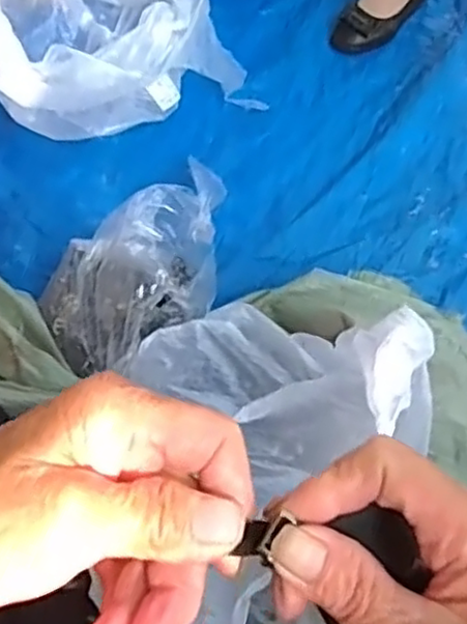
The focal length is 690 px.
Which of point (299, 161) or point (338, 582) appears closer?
point (338, 582)

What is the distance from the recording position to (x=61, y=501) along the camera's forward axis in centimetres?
19.5

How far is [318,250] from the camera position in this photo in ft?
3.145

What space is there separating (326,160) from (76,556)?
0.908m

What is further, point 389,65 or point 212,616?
point 389,65

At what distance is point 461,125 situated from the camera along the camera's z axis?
1.044m

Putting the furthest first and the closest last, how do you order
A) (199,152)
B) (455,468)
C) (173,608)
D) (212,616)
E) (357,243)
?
(199,152) → (357,243) → (455,468) → (212,616) → (173,608)

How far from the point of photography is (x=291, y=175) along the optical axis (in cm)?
103.4

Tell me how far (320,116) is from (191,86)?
21.4 centimetres

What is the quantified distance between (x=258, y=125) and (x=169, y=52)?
18.3 centimetres

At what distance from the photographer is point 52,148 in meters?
1.026

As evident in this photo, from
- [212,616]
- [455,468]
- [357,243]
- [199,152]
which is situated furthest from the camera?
[199,152]

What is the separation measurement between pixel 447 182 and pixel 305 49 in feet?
1.160

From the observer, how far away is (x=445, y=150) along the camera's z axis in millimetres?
1026

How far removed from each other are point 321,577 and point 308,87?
1005mm

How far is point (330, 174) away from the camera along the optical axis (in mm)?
1024

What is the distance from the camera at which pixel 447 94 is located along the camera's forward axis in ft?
3.510

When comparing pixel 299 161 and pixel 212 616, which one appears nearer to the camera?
pixel 212 616

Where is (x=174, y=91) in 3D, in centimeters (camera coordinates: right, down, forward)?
(-9.3, -34.6, 104.9)

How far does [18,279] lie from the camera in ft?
3.146

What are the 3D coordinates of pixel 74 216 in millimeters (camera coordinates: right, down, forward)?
(-237, -145, 1015)

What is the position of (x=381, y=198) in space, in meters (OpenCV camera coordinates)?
(0.218, -0.169, 1.000)

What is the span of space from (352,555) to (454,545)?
3.1cm
